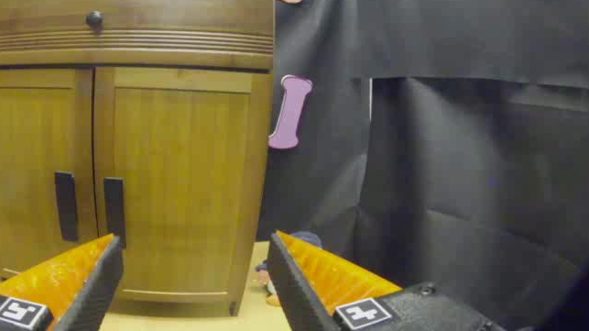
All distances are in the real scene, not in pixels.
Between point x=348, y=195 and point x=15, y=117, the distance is 1231 millimetres.
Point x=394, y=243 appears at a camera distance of 1027 millimetres.
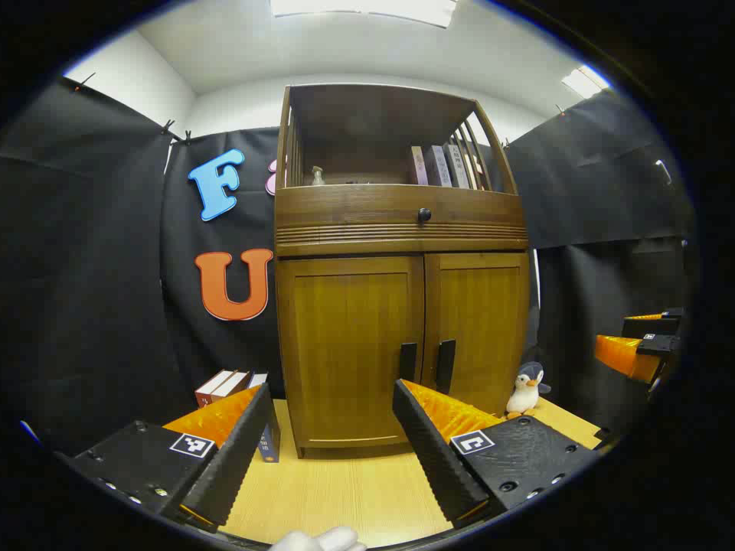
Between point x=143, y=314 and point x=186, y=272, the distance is 260 millimetres.
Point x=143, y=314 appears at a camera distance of 584 millimetres.
